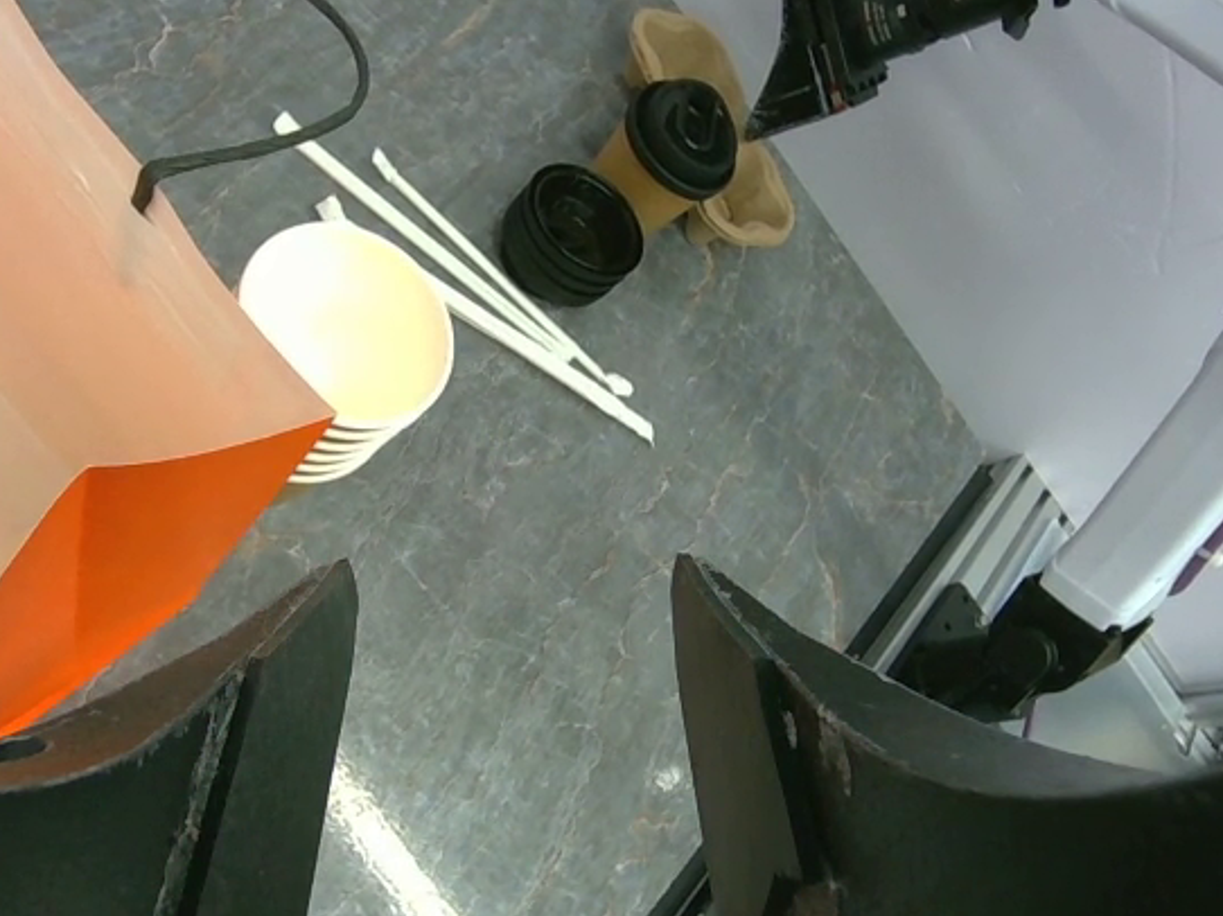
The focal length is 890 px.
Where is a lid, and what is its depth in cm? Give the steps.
Position in the image: (680, 125)
Edge pixels: (661, 82), (707, 197)
Span in the image = √((707 − 661)² + (197 − 82)²) = 124 px
True span ≈ 8.2 cm
Depth = focal length × true span / span in the image = 890 × 8.2 / 124 = 58.9 cm
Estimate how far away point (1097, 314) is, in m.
0.753
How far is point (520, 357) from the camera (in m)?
0.586
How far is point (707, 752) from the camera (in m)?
0.124
